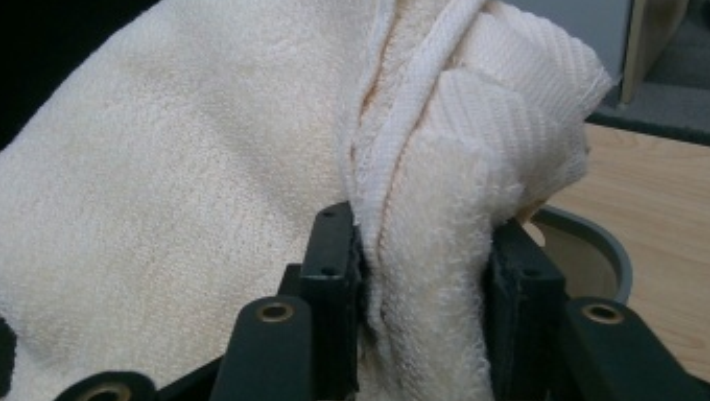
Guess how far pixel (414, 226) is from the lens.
approx. 83 millimeters
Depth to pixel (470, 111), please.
approx. 85 millimeters
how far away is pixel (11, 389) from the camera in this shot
approx. 105 millimeters
